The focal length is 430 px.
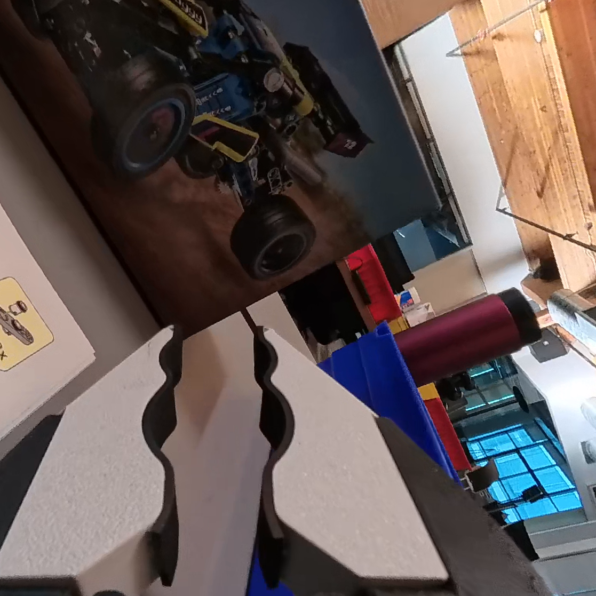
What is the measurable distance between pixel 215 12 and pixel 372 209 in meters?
0.099

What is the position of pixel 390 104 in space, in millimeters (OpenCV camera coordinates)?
(32, -73, 193)

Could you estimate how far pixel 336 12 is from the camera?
18.5 centimetres

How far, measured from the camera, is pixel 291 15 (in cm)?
18.5

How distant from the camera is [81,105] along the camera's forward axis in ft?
0.630

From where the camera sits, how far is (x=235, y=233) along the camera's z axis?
20.5cm

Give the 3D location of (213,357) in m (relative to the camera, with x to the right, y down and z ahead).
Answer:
(-0.057, 0.039, 0.270)

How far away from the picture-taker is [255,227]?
20.4cm

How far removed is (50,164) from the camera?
19.5cm

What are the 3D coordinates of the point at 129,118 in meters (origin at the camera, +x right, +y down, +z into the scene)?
(-0.076, -0.077, 0.193)

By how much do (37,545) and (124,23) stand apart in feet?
0.652

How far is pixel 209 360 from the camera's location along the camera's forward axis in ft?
0.867

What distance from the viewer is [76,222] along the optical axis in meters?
0.192

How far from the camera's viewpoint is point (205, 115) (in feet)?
0.631

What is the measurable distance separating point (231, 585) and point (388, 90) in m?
0.216
